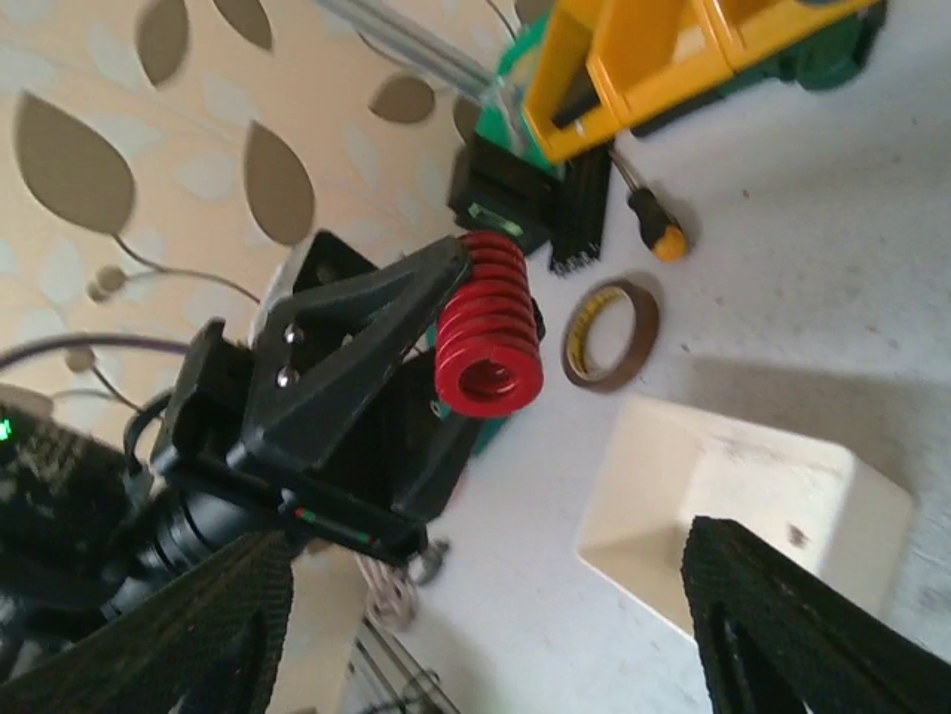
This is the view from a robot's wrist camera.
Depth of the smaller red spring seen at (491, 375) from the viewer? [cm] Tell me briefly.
Looks like 16.6 cm.
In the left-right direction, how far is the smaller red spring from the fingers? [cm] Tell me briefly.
Maybe 0.3 cm to the right.
